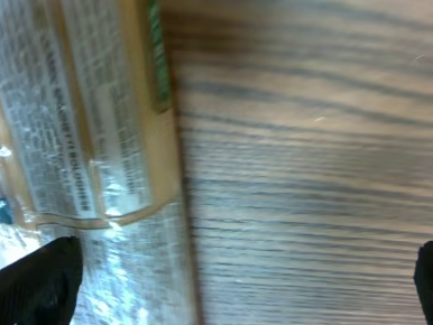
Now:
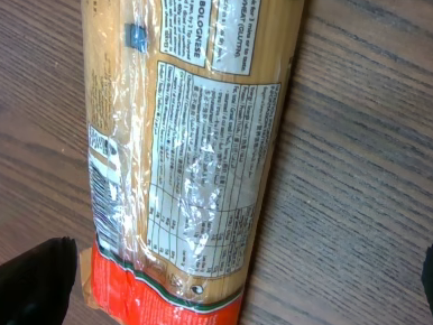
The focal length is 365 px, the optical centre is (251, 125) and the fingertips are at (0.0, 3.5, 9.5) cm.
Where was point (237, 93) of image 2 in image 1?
[144, 227]
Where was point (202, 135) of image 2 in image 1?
[119, 285]
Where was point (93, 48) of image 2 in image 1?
out of view
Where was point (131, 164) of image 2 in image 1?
out of view
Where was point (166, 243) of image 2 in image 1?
out of view
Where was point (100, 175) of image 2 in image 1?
out of view
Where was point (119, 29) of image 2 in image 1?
out of view
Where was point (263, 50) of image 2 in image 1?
[154, 174]
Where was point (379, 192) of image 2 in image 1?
[299, 243]
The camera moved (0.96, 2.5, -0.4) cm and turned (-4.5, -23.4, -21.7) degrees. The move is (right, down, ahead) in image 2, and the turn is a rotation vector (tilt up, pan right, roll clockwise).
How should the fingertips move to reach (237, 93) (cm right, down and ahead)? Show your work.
In image 1: (144, 227)
Lens distortion: small
Without the rotation = (144, 227) rotated by (4.5, 23.4, 21.7) degrees = (270, 176)
Shift in y = 176 − 93 = 83 px
Pixels from centre = 176 − 125 = 51 px
Depth = (focal length × move down − pixels from centre × move ahead) / shift = (365 × 2.5 − 51 × (-0.4)) / 83 = (912.5 − (-20.4)) / 83 = 932.9 / 83 = 11.2 cm
Right of the camera = (x − centre x) × depth / focal length = (237 − 251) × 11.2 / 365 = -0.4 cm
Down from the camera = (y − centre y) × depth / focal length = (93 − 125) × 11.2 / 365 = -1.0 cm
From the fingertips = (right, down, depth) − fingertips = (-0.4, -1.0, 11.2) − (0.0, 3.5, 9.5) = (-0.4, -4.5, 1.7) cm
Between the fingers? no
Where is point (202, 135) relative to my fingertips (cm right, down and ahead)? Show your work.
In image 1: (119, 285)
Lens distortion: small
Without the rotation = (119, 285) rotated by (4.5, 23.4, 21.7) degrees = (233, 214)
Shift in y = 214 − 135 = 79 px
Pixels from centre = 214 − 125 = 89 px
Depth = (focal length × move down − pixels from centre × move ahead) / shift = (365 × 2.5 − 89 × (-0.4)) / 79 = (912.5 − (-35.6)) / 79 = 948.1 / 79 = 12.0 cm
Right of the camera = (x − centre x) × depth / focal length = (202 − 251) × 12.0 / 365 = -1.6 cm
Down from the camera = (y − centre y) × depth / focal length = (135 − 125) × 12.0 / 365 = 0.3 cm
From the fingertips = (right, down, depth) − fingertips = (-1.6, 0.3, 12.0) − (0.0, 3.5, 9.5) = (-1.6, -3.2, 2.5) cm
Between the fingers? no
